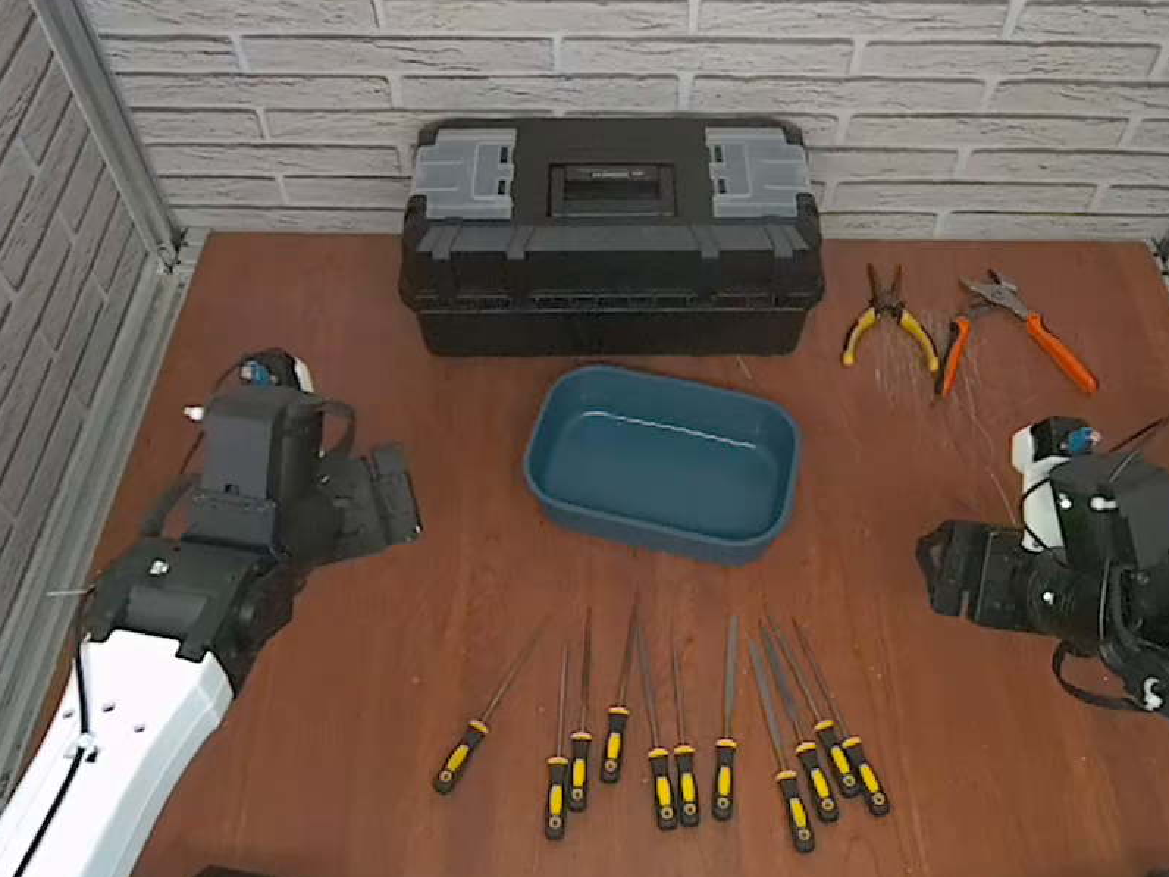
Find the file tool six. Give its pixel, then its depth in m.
(685, 811), 0.823 m
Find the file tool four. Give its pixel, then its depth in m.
(620, 711), 0.881 m
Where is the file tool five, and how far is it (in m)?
(664, 780), 0.842 m
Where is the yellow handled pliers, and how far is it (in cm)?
(877, 307), 116.1 cm
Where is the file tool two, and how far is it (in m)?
(558, 767), 0.850 m
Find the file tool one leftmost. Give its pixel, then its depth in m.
(450, 776), 0.845 m
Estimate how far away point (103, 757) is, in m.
0.47
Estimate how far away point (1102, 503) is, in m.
0.60
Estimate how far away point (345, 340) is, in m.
1.14
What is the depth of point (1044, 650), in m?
0.93
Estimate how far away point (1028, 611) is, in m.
0.70
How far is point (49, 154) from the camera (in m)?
1.03
